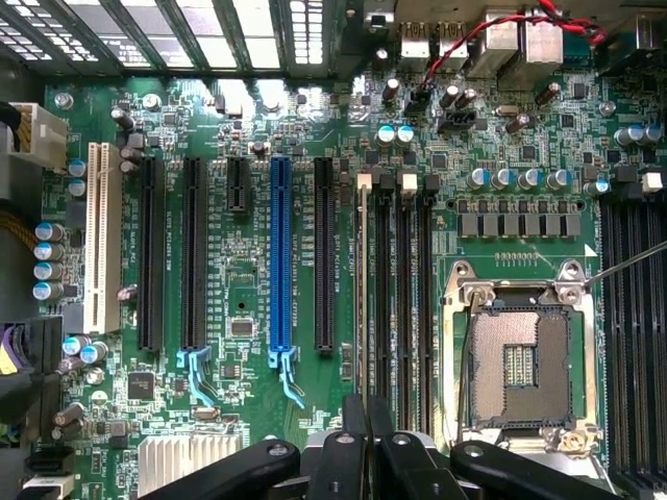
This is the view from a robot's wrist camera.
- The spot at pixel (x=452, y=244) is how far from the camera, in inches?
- ~8 in
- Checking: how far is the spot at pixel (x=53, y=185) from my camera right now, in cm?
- ~20 cm
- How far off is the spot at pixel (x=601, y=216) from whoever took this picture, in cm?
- ~21 cm
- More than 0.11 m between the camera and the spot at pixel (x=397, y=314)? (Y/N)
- Y
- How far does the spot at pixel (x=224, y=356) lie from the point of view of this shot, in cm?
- ~20 cm
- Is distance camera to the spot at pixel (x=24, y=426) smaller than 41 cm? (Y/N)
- Y
